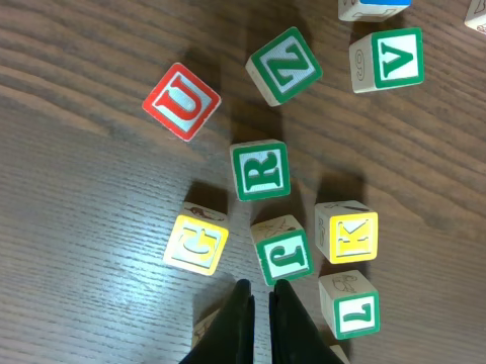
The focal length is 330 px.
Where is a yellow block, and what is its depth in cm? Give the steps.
Position in the image: (354, 226)
Opposite edges: (330, 237), (377, 237)
Span in the image = 377 - 330 = 47 px
Physical span ≈ 2.9 cm
Depth = focal length · physical span / span in the image = 330 · 2.9 / 47 = 20.4 cm
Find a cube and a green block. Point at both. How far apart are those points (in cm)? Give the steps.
Cube: at (282, 67), depth ≈ 17.2 cm
Green block: at (258, 157), depth ≈ 17.9 cm
Gap in the image plane ≈ 4.8 cm
Depth gap = 17.9 - 17.2 = 0.7 cm
Straight-line distance = √(gap in the image plane² + depth gap²) = √(4.8² + 0.7²) = 4.9 cm
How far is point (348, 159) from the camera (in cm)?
21.9
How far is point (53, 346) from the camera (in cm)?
21.5
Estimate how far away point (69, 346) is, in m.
0.216
